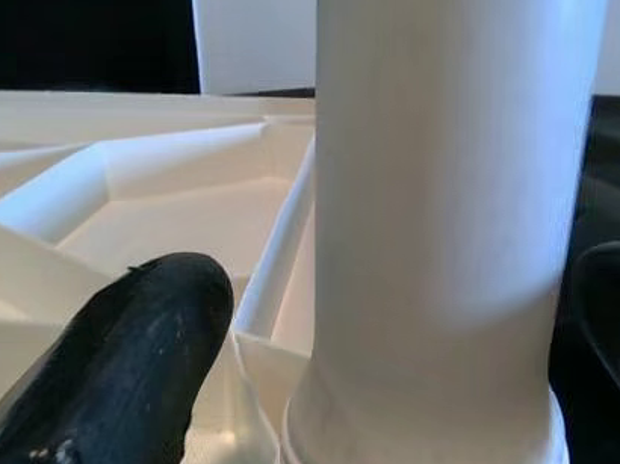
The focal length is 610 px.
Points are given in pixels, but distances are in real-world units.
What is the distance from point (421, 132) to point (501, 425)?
0.134 feet

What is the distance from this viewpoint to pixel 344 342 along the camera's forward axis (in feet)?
0.270

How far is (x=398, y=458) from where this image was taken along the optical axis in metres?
0.080

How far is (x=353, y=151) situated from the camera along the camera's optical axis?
73mm

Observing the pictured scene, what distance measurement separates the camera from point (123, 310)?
77 millimetres

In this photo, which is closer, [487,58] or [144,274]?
[487,58]

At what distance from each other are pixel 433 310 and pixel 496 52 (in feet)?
0.102

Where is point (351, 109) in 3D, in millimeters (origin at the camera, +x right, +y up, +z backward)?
(5, 14, -71)

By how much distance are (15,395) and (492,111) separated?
58 millimetres

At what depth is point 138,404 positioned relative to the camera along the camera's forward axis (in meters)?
0.071

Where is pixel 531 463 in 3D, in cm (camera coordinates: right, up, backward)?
(3.0, -3.1, -8.1)

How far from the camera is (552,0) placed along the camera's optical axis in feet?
0.201

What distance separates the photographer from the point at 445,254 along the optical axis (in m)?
0.071

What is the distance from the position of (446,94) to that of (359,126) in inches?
0.44

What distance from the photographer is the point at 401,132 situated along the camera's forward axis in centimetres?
6.8

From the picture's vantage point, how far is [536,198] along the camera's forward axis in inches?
2.77

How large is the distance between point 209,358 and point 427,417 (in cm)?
3.3

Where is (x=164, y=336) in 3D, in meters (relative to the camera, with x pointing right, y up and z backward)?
(-0.018, -0.013, -0.078)

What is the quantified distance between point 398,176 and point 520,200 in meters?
0.015
